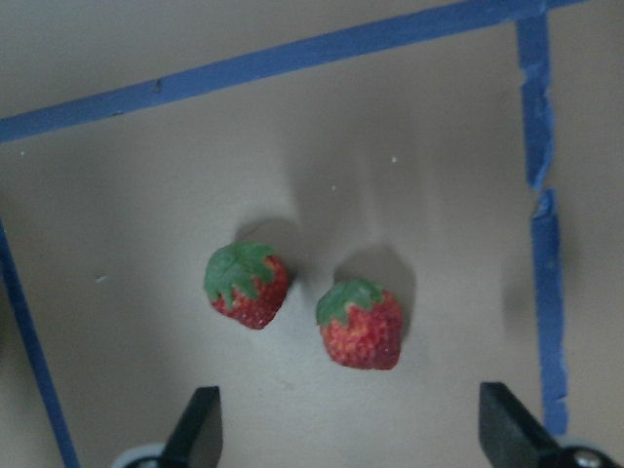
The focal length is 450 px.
The strawberry at (246, 285) sits 7 in from the camera.
